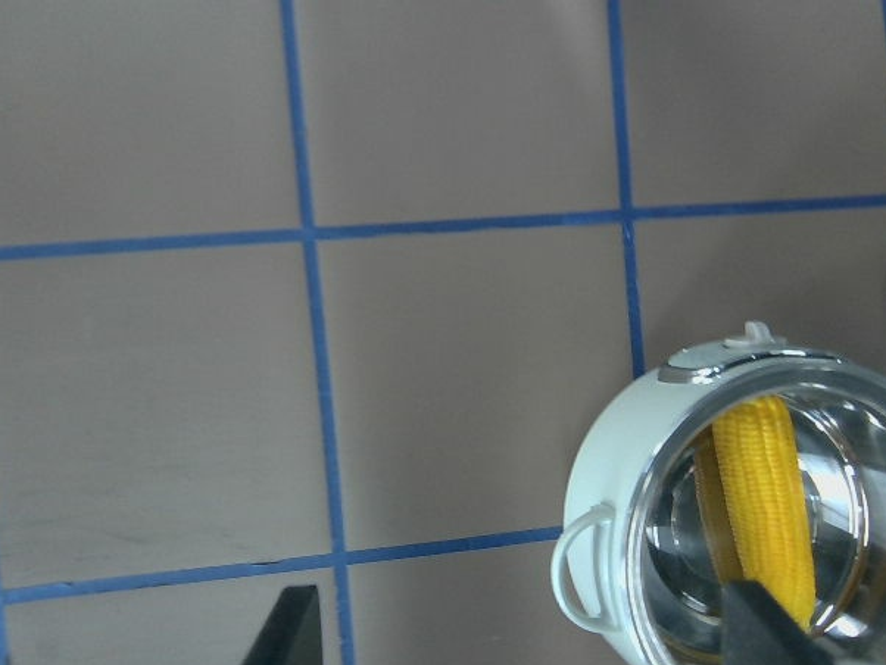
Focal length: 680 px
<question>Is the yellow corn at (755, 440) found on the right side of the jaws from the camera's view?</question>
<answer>yes</answer>
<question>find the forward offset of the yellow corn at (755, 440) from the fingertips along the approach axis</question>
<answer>281 millimeters</answer>
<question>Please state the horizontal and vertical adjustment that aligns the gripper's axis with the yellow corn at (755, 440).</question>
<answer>178 millimeters to the right, 28 millimeters down</answer>
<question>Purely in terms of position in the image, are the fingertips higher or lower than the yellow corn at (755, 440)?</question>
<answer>lower</answer>
